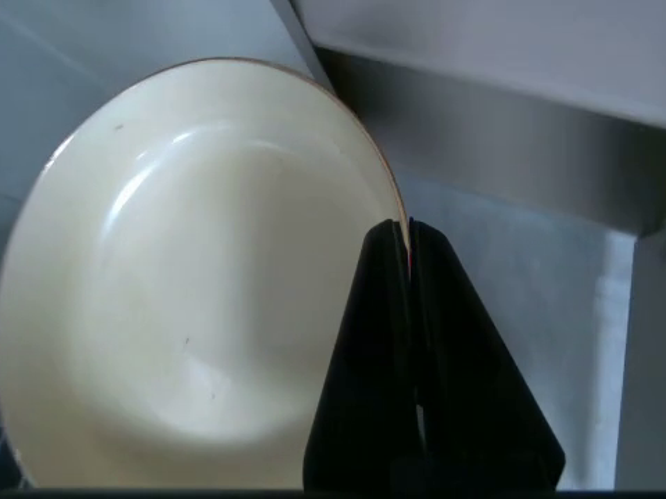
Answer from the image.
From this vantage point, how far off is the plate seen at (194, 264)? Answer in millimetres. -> 186 mm or so.
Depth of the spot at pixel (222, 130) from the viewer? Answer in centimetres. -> It's 18.0 cm away.
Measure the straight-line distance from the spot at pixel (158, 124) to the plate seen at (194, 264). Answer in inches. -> Roughly 2.2 in in a straight line.
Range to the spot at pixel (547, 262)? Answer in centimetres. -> It's 69.3 cm away.
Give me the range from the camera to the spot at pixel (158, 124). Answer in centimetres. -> I'd say 18.1 cm.
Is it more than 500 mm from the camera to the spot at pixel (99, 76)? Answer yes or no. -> Yes.
